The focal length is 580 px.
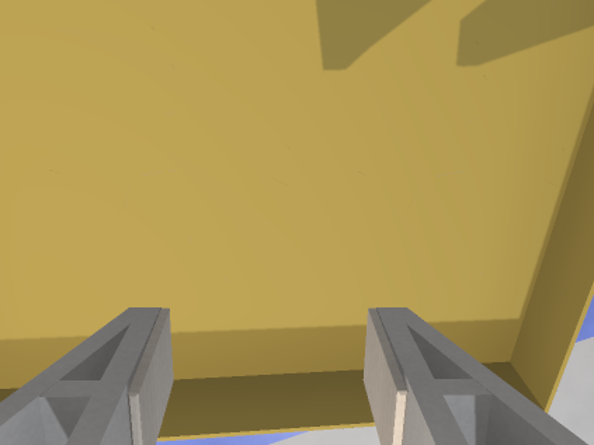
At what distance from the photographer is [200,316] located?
0.274 metres

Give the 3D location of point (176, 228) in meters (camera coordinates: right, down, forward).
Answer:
(-0.052, 0.002, 0.250)

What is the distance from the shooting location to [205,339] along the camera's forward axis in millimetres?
280

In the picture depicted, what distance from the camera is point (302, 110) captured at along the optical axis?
235 millimetres

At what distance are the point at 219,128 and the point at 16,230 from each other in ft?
0.309

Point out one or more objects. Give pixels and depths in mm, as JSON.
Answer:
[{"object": "tray", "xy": [275, 170], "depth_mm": 245}]

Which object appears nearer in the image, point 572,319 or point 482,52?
point 482,52

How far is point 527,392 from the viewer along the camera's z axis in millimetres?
301

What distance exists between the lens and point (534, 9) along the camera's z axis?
0.758 feet

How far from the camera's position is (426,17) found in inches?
8.88

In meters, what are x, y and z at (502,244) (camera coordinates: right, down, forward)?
(0.099, 0.011, 0.283)

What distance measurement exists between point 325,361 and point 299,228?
0.081 m

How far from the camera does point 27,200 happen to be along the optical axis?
0.765 feet

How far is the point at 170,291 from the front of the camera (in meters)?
0.264

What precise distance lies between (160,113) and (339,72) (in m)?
0.071

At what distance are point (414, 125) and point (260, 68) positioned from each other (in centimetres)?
7.0
